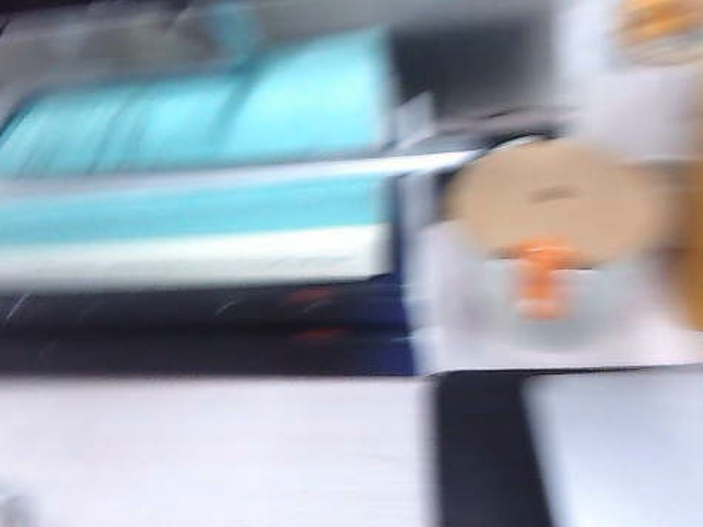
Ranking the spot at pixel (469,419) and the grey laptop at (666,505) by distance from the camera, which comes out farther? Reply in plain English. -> It's the spot at pixel (469,419).
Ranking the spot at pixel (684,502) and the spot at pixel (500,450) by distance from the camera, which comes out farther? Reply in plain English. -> It's the spot at pixel (500,450).
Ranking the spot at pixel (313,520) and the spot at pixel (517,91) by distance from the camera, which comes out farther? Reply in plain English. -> It's the spot at pixel (517,91).
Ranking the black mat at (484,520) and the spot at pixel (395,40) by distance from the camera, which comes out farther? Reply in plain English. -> It's the spot at pixel (395,40).
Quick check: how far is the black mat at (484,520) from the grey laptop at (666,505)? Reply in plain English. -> About 7.5 centimeters, straight-line.
